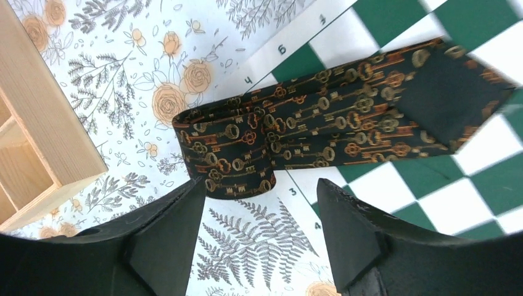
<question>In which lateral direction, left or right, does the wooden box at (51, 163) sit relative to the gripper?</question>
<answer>That's left.</answer>
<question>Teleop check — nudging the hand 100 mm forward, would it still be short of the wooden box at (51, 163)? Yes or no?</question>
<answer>no</answer>
